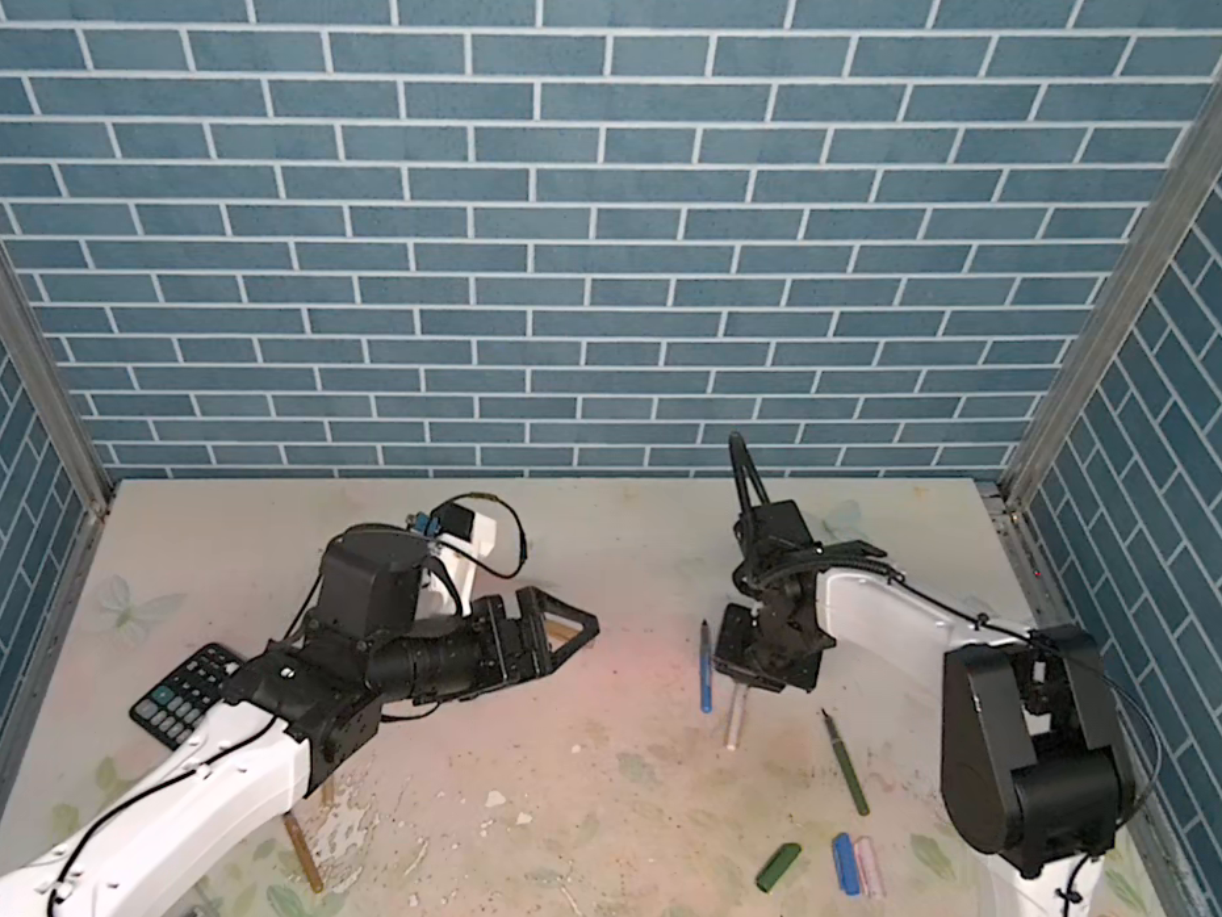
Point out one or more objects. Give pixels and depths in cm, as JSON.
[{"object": "green pen cap", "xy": [789, 854], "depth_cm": 92.3}]
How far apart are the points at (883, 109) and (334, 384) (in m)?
0.65
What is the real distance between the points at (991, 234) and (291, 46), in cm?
71.6
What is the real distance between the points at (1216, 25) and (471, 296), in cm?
71.9
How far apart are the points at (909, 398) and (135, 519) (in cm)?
96.9
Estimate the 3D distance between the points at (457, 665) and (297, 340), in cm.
56.3
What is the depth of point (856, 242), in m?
1.01
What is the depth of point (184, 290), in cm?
105.0
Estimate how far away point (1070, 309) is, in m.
1.07
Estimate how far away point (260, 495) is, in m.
1.23
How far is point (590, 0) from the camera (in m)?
0.83
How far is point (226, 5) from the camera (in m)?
0.83
